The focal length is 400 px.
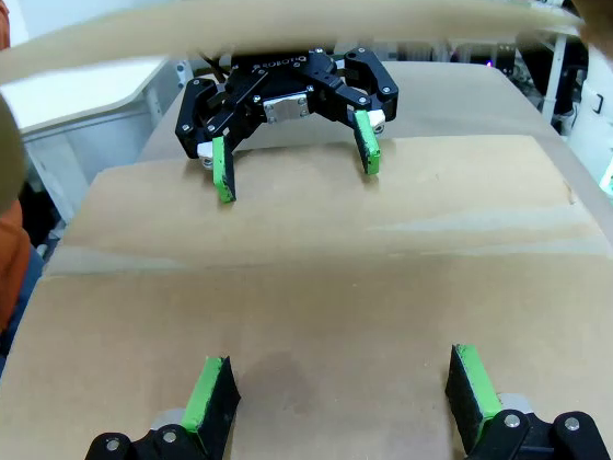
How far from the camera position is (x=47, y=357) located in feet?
0.535

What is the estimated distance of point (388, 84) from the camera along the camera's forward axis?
25.2cm

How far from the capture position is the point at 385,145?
27.8 centimetres

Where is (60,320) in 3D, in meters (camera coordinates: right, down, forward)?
(-0.132, 0.048, 0.181)

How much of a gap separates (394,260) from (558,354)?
93 mm

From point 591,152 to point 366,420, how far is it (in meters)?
0.653

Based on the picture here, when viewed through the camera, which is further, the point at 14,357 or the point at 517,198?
the point at 517,198

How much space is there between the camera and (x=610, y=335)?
0.144m

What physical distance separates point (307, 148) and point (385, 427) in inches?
8.00

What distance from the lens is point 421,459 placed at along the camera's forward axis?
0.383ft

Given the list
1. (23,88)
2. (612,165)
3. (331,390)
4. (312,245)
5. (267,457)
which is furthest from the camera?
(23,88)

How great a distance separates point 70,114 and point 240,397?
0.776m

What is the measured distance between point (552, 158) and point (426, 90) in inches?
9.13

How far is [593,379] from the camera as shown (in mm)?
130

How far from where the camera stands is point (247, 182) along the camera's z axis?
0.258 m

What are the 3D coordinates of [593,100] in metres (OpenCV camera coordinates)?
(0.465, -0.215, 0.502)

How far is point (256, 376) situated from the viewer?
0.504ft

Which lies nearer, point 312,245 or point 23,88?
point 312,245

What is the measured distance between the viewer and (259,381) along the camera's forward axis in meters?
0.151

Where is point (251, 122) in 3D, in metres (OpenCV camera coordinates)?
(-0.039, -0.076, 0.270)

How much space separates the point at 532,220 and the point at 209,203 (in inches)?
7.78

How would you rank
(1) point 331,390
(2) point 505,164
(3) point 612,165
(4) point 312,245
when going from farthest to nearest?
(3) point 612,165 > (2) point 505,164 > (4) point 312,245 > (1) point 331,390
